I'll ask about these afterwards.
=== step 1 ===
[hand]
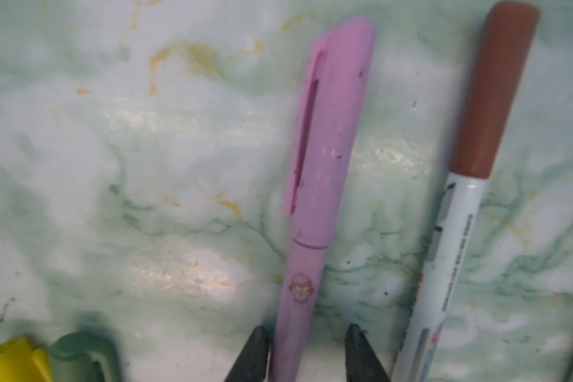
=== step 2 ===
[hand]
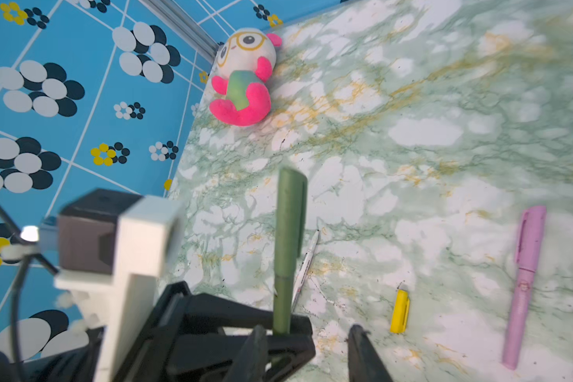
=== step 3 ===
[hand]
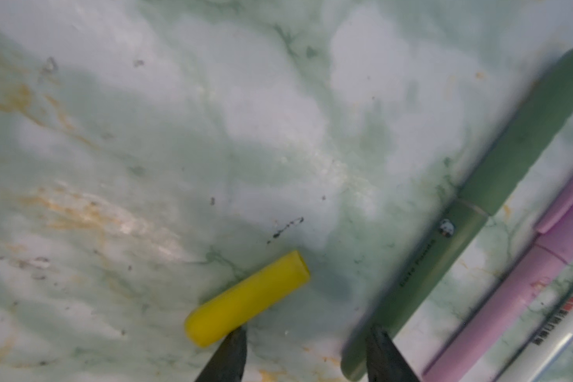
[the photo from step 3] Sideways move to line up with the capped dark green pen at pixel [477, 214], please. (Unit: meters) Right: 0.062 m.
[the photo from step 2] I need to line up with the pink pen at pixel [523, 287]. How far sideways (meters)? Right: 0.191 m.
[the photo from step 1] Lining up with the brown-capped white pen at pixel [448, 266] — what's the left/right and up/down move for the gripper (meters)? Right: 0.044 m and up: 0.032 m.
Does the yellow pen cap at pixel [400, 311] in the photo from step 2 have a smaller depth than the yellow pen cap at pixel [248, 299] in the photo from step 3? No.
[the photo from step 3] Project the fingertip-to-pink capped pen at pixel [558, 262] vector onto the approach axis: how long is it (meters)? 0.020 m.
